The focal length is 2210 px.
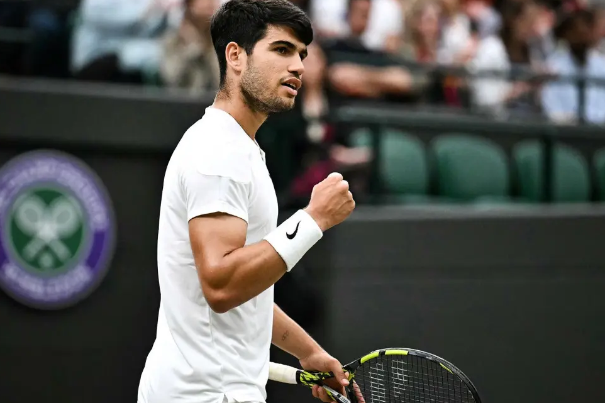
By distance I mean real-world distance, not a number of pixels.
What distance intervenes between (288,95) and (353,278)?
788 cm

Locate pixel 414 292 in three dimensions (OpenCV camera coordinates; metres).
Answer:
(0.72, 0.58, 14.19)

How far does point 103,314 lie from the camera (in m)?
13.5

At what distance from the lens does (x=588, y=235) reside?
14.9 metres

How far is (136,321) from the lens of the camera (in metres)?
13.6

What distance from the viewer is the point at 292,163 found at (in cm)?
1399

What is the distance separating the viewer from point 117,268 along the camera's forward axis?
1357 centimetres

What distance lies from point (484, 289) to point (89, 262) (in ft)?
8.86

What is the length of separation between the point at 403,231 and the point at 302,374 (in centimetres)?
748

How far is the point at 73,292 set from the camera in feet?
43.7

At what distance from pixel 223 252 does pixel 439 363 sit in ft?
4.66

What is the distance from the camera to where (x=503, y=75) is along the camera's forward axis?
51.4 feet

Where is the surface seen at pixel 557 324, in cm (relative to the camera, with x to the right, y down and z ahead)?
(169, 82, 1467)

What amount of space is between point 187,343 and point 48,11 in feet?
29.0

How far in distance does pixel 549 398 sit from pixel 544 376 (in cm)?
14

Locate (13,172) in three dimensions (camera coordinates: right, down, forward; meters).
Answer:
(-1.71, -0.17, 13.06)

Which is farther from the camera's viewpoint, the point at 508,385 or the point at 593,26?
the point at 593,26

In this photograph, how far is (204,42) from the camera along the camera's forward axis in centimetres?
1405

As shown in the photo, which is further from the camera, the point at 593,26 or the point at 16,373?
the point at 593,26

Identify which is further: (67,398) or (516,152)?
(516,152)

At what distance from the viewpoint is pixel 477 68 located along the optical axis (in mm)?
17350
